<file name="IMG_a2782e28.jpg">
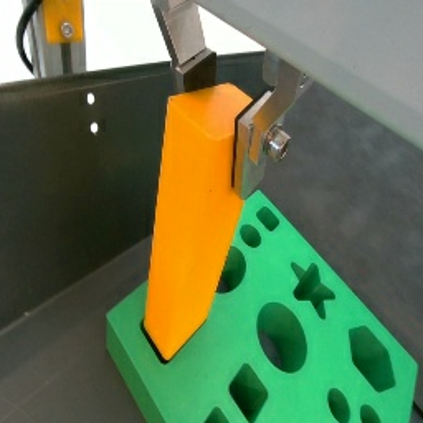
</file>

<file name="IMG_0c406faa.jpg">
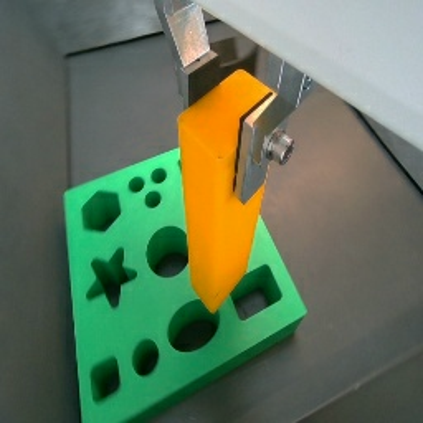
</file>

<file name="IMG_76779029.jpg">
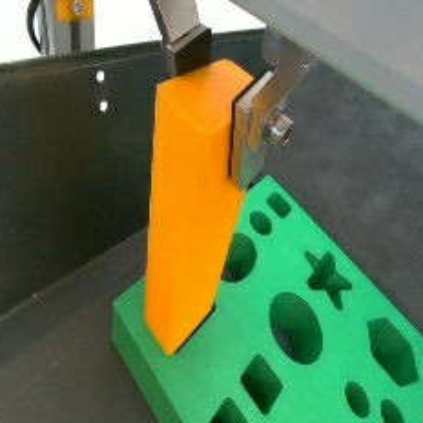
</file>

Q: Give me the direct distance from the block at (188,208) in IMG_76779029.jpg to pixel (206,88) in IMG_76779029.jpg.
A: Approx. 41 millimetres.
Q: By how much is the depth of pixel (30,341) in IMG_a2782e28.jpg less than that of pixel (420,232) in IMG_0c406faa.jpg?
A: 146 millimetres.
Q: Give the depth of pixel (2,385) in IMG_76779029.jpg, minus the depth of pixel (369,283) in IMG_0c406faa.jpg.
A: -125 millimetres.
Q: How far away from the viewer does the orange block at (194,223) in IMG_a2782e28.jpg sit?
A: Approx. 131 millimetres.
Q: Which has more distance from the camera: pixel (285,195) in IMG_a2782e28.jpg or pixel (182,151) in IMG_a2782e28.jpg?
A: Pixel (285,195) in IMG_a2782e28.jpg.
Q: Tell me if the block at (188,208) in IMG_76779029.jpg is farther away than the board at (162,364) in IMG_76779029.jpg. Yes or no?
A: No.
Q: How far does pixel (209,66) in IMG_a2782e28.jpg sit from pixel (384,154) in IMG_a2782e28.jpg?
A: Approx. 319 millimetres.
